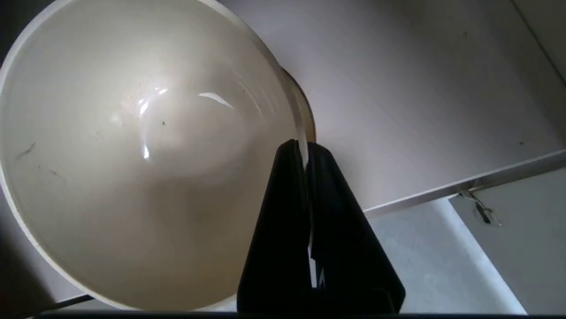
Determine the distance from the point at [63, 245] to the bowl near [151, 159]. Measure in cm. Looks like 6 cm.
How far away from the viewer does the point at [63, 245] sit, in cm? Approximately 14 cm.
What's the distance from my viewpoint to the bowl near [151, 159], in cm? Estimated at 17 cm.
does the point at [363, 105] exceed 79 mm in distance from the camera yes
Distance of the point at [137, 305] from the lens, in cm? That's 14 cm.
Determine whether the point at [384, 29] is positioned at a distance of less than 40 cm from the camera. yes
